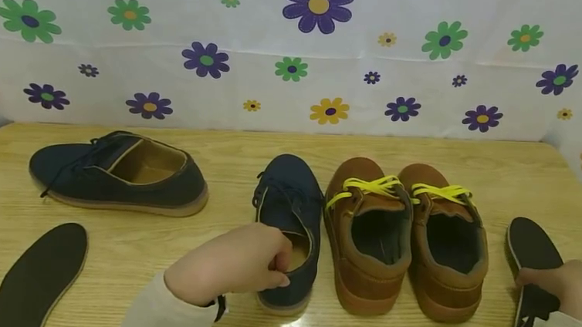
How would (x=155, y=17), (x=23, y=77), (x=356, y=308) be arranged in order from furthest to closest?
(x=23, y=77)
(x=155, y=17)
(x=356, y=308)

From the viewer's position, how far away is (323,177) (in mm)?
637

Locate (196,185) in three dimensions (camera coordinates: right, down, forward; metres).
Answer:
(-0.133, 0.033, 0.592)

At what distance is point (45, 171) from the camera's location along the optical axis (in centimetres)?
59.1

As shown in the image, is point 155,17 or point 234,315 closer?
point 234,315

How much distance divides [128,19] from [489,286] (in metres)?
0.641

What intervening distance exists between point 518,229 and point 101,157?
60.9cm

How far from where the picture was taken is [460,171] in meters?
0.668

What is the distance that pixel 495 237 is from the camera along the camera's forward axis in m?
0.569

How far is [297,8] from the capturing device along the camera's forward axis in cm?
53.0

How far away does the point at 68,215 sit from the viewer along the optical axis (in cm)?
59.4

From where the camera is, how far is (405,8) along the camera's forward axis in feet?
1.741

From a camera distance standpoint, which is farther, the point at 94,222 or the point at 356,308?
the point at 94,222

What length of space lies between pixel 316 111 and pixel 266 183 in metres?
0.204

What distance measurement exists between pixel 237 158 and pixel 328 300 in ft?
0.939

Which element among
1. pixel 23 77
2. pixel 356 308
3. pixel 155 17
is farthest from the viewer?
pixel 23 77

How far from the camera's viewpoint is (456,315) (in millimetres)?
470

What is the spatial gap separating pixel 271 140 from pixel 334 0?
293mm

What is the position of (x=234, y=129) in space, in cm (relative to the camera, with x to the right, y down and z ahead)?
(-10.0, -6.9, 72.6)

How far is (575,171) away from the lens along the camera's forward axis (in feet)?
2.161

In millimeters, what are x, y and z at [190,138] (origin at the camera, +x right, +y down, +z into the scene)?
(-172, -50, 710)

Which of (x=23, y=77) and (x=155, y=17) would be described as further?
(x=23, y=77)

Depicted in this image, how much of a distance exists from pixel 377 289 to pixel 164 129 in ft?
1.578
